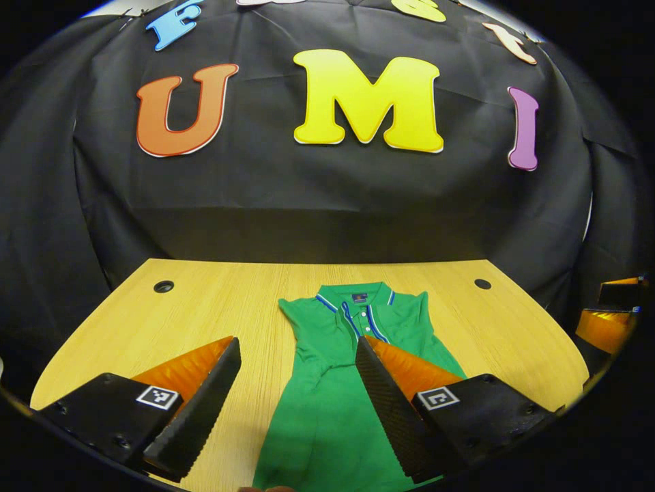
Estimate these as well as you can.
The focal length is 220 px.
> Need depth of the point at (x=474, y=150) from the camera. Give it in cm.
42.4
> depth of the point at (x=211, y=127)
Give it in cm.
35.9
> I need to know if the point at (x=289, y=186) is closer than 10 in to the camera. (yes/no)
no
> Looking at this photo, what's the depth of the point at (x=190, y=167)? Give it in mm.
392
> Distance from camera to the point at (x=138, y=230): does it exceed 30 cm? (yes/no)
yes
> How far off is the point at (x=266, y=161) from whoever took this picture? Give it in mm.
414
